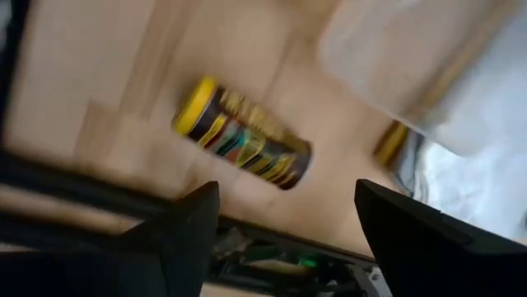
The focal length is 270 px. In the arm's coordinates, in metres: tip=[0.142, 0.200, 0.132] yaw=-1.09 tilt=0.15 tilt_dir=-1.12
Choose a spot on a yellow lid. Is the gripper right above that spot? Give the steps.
Yellow lid: pixel (187, 118)
Spot straight below the gripper: (257, 127)
Error right in the image ≈ -0.049 m
Error up in the image ≈ 0.011 m
Image right, in the arm's axes = (cos(yaw), sin(yaw)) = (cos(-1.09), sin(-1.09)) = (0.462, -0.887)
Image up, in the arm's axes = (-sin(yaw), cos(yaw)) = (0.887, 0.462)
Move = error right * image right + error up * image up = -0.049 * (0.462, -0.887) + 0.011 * (0.887, 0.462) = (-0.013, 0.049) m
Goal = tip + move = (0.142, 0.200) + (-0.013, 0.049) = (0.129, 0.249) m
Length of the move = sqrt((-0.013)^2 + 0.049^2) = 0.051 m
Lined up (within 0.02 m)? 0.051 >= 0.02, so no
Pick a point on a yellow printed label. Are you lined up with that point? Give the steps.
Yellow printed label: pixel (220, 120)
Spot straight below the gripper: (257, 127)
Error right in the image ≈ -0.027 m
Error up in the image ≈ 0.009 m
Image right, in the arm's axes = (cos(yaw), sin(yaw)) = (cos(-1.09), sin(-1.09)) = (0.462, -0.887)
Image up, in the arm's axes = (-sin(yaw), cos(yaw)) = (0.887, 0.462)
Move = error right * image right + error up * image up = -0.027 * (0.462, -0.887) + 0.009 * (0.887, 0.462) = (-0.004, 0.028) m
Goal = tip + move = (0.142, 0.200) + (-0.004, 0.028) = (0.138, 0.228) m
Length of the move = sqrt((-0.004)^2 + 0.028^2) = 0.028 m
Lined up (within 0.02 m)? 0.028 >= 0.02, so no
